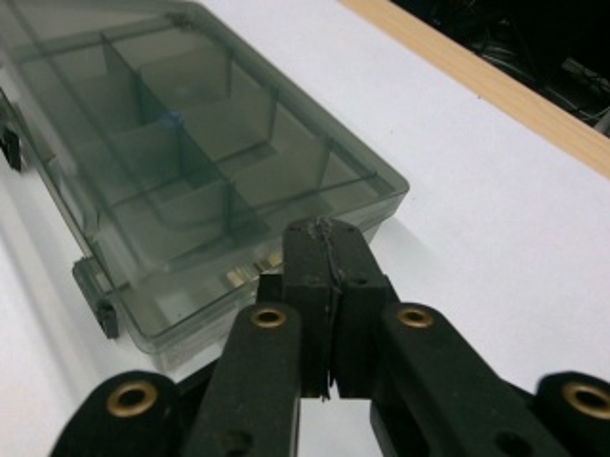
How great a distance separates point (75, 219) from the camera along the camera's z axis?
159 mm

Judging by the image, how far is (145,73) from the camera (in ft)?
0.750

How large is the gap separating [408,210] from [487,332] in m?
0.081

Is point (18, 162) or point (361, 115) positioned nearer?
point (18, 162)

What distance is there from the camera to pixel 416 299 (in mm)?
215

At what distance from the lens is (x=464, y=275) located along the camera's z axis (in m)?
0.230

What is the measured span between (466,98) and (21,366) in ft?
1.128

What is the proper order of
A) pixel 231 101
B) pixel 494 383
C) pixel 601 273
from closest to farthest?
pixel 494 383
pixel 231 101
pixel 601 273

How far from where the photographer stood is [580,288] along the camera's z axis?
0.779 ft

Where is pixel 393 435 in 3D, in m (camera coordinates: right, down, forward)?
(0.015, 0.034, 0.069)

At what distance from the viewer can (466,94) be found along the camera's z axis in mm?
344

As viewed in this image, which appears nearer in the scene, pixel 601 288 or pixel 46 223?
pixel 46 223

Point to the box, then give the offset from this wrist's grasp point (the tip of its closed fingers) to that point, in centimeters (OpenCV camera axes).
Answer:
[195, 151], offset (-5.7, -4.4, 8.8)

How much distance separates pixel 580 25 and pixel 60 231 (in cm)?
160.4

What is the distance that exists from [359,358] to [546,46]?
1742 millimetres

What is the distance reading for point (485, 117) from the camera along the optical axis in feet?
1.076

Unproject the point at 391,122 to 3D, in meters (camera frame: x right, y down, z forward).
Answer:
(0.063, -0.077, 0.305)

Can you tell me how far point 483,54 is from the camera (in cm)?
173.0
